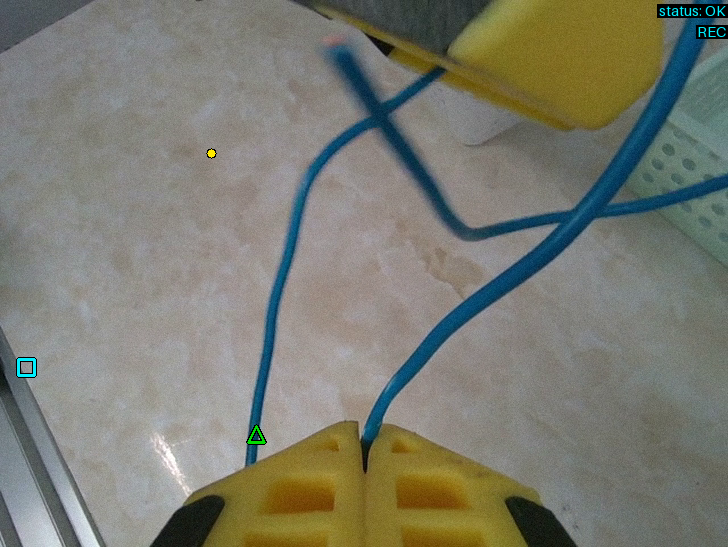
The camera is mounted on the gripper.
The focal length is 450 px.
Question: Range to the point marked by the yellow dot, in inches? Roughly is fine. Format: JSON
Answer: {"estimate_in": 15}

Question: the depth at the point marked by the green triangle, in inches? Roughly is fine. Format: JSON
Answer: {"estimate_in": 11}

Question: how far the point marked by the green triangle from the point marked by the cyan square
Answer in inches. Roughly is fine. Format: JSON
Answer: {"estimate_in": 7}

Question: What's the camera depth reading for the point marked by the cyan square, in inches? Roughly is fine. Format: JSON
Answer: {"estimate_in": 12}

